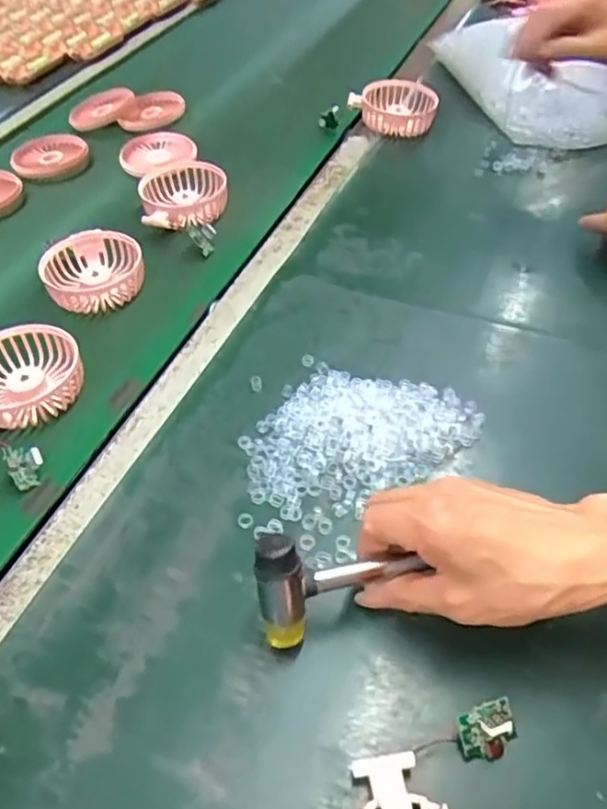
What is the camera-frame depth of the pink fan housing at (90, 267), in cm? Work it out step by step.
Edges: (37, 271), (144, 271)
Physical span across the view ≈ 9.8 cm
Span in pixels = 144 − 37 = 107 px
Focal length ≈ 640 px
Depth = focal length × physical span / span in pixels = 640 × 9.8 / 107 = 58.6 cm
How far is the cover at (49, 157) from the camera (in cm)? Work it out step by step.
Edges: (9, 161), (89, 153)
Physical span across the view ≈ 9.5 cm
Span in pixels = √((89 − 9)² + (161 − 153)²) = 80 px
Depth = focal length × physical span / span in pixels = 640 × 9.5 / 80 = 76.0 cm
